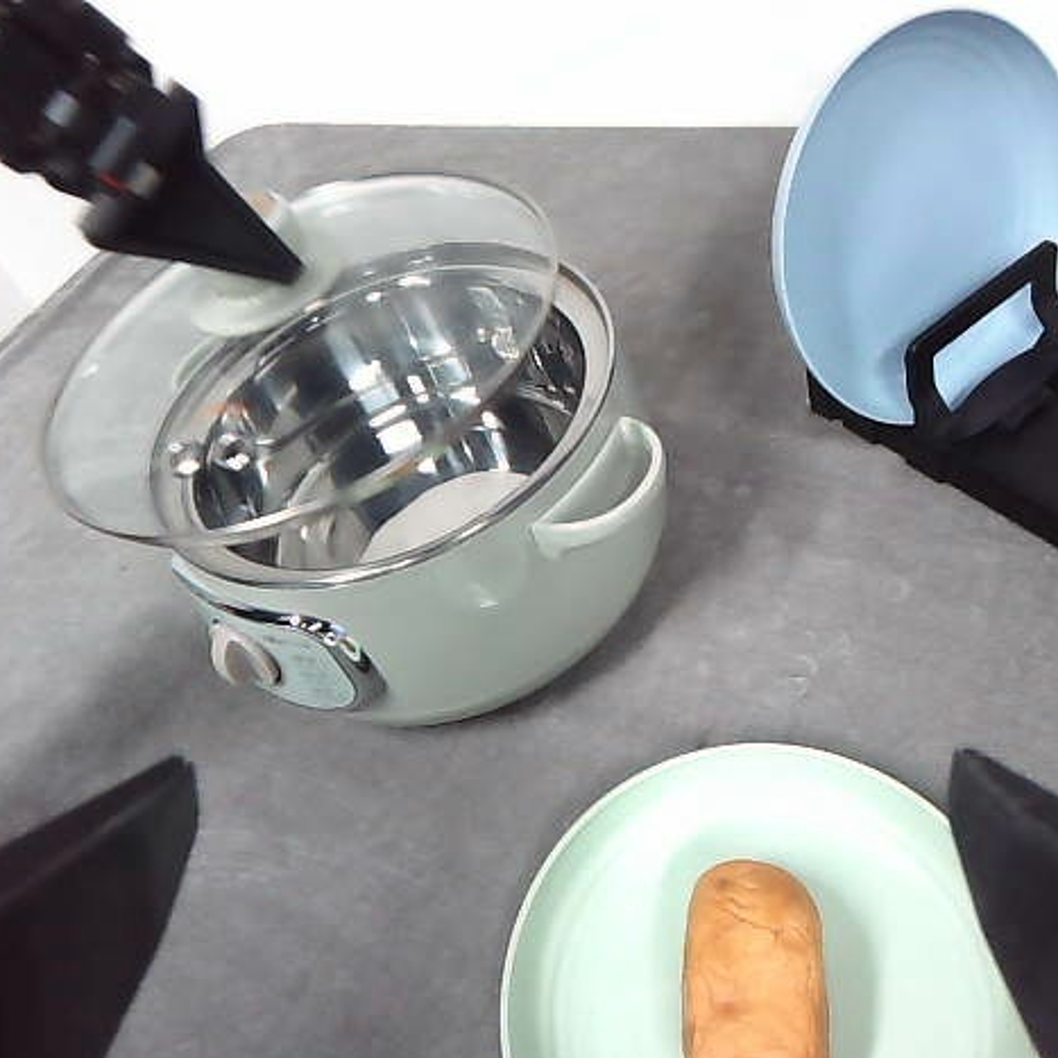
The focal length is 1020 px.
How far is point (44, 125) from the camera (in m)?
0.384
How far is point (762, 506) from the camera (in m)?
0.569
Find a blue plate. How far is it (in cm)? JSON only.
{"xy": [932, 168], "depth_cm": 53.5}
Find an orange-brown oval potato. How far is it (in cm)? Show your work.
Location: (757, 1013)
Edges: (685, 974), (823, 974)
Apparent size = 823 - 685 = 138 px
True size ≈ 4.8 cm
Distance = focal length * true size / apparent size = 1020 * 4.8 / 138 = 35.5 cm
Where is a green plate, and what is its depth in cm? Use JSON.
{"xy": [923, 1013], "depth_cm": 38.3}
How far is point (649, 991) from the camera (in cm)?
41.2
